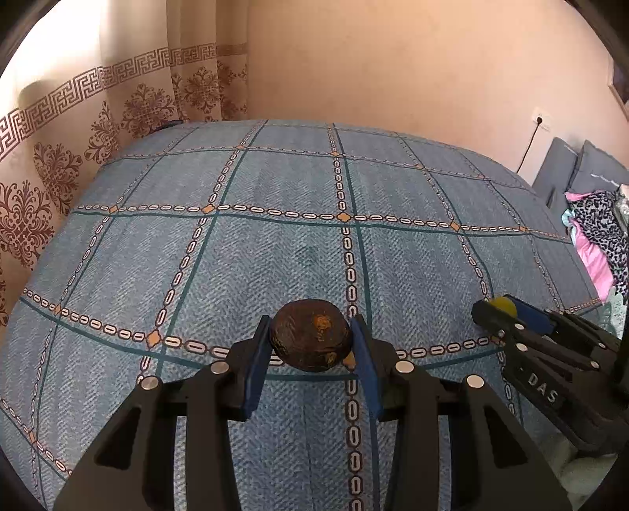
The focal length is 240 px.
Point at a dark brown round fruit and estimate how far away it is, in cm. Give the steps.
Position in the image: (311, 334)
Opposite edges: (275, 352), (344, 318)
Span in pixels = sqrt((344 - 275)^2 + (352 - 318)^2) = 77 px
Physical span ≈ 3.6 cm
Depth = focal length * physical span / span in pixels = 240 * 3.6 / 77 = 11.2 cm
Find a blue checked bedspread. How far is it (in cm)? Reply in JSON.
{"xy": [210, 226], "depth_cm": 19.5}
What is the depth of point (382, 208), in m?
0.232
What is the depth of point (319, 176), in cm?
25.9
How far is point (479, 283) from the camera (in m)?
0.181
